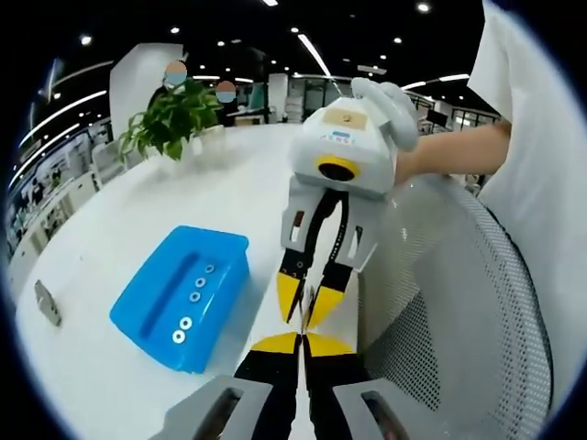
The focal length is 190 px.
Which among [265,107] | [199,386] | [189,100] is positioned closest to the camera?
[199,386]

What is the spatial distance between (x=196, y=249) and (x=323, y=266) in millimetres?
185

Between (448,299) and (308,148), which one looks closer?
(308,148)

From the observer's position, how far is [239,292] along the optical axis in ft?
0.731

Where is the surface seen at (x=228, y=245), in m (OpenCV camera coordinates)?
(-0.094, 0.007, 0.230)

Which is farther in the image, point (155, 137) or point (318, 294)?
point (155, 137)

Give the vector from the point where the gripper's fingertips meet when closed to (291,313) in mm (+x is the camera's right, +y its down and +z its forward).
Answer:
(-15, 8, 48)

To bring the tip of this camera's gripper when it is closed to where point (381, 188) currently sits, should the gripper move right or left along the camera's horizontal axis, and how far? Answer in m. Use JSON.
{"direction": "right", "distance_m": 0.048}

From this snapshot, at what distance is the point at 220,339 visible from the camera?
0.570 feet

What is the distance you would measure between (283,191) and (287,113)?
5.542 metres

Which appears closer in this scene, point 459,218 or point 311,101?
point 459,218

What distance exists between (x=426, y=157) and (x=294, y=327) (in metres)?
0.243

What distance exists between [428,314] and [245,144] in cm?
95.0

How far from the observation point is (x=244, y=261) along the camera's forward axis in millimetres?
223

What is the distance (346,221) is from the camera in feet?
0.501

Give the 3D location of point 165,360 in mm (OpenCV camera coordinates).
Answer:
(-113, 99, 105)

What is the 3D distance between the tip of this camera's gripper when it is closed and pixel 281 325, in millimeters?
90

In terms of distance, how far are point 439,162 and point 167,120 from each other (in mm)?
621

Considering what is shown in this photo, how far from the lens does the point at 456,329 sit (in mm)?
122

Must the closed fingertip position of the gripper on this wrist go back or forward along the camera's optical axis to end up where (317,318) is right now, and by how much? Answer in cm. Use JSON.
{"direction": "forward", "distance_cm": 4.2}

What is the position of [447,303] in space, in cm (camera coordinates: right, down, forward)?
(14.4, 6.5, 14.7)

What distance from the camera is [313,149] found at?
0.097 meters

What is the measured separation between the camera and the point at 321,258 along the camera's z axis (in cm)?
27.4

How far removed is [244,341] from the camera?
17.6 cm

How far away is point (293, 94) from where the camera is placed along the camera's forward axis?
14.192 ft

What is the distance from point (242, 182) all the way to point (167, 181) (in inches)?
11.59

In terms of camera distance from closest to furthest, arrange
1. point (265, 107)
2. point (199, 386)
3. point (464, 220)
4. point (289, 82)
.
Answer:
point (199, 386) < point (464, 220) < point (265, 107) < point (289, 82)
